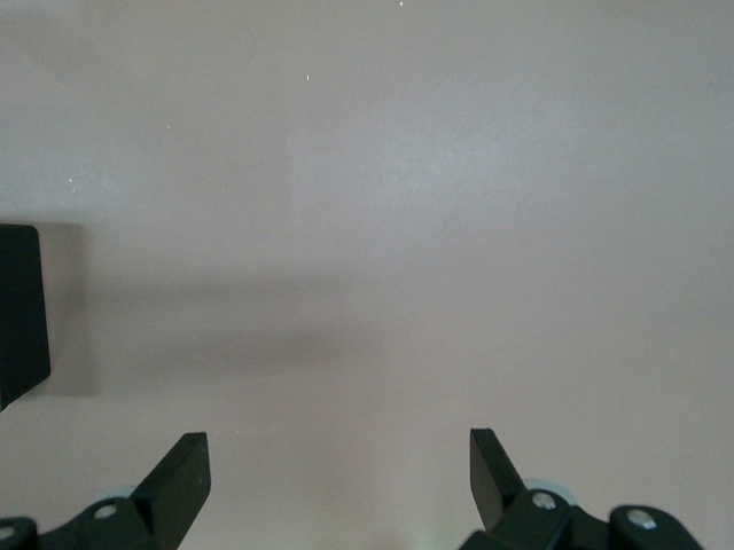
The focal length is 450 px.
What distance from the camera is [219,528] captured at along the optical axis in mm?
688

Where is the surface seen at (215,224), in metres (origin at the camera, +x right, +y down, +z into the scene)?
(-0.215, -0.073, 0.615)

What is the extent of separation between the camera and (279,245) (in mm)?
620

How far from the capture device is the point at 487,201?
61.2 cm

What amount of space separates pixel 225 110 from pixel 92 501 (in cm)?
62.3

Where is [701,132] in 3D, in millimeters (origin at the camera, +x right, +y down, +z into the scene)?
(450, -197, 597)

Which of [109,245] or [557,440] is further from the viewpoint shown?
[557,440]

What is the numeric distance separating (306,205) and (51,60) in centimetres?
38.4

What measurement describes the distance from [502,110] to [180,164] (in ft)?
1.450

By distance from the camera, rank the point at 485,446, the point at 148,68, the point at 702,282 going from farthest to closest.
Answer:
the point at 702,282
the point at 148,68
the point at 485,446

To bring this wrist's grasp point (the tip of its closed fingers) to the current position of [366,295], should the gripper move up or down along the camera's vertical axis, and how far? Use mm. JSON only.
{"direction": "up", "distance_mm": 34}

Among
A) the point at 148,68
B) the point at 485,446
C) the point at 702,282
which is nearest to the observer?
the point at 485,446

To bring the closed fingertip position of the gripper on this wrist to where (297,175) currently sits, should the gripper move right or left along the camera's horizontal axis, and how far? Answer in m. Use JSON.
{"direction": "left", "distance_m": 0.088}

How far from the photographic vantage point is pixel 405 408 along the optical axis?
2.158 feet

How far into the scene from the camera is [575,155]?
60.2 cm

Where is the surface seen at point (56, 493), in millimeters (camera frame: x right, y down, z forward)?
(-481, 333, 676)

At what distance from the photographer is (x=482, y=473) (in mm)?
139

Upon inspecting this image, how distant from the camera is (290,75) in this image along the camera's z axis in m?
0.585

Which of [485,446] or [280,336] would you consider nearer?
[485,446]

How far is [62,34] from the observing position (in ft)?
1.889

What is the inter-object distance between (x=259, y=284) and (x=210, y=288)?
7.1 centimetres

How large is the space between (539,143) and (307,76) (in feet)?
1.063

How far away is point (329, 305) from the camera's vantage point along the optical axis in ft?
2.078

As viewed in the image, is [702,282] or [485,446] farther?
[702,282]

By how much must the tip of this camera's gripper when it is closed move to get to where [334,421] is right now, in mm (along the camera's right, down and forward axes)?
(-42, 156, 497)

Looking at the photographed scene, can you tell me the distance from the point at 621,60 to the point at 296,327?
0.570 meters

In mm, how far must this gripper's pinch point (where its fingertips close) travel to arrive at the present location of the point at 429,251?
477
